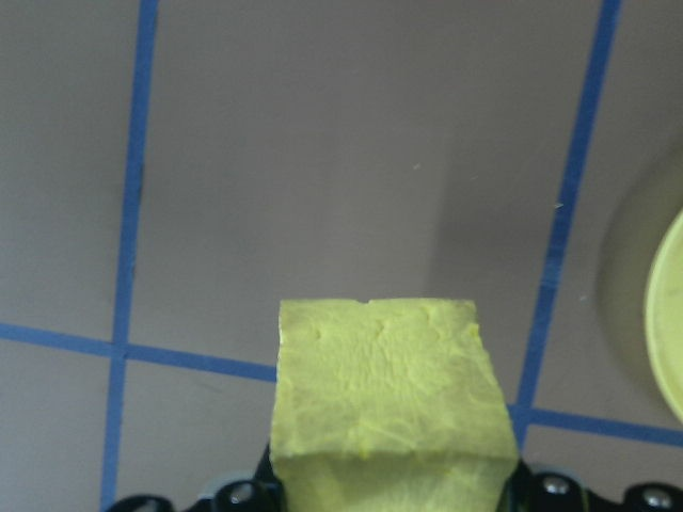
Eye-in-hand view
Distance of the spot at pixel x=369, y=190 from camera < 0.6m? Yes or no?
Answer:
Yes.
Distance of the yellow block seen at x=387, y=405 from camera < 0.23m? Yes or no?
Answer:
Yes.
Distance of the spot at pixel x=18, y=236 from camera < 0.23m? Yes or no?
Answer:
No.
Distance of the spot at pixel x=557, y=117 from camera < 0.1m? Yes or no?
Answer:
No.
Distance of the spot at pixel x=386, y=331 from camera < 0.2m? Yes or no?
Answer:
Yes.
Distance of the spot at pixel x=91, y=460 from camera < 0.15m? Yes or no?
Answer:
No.
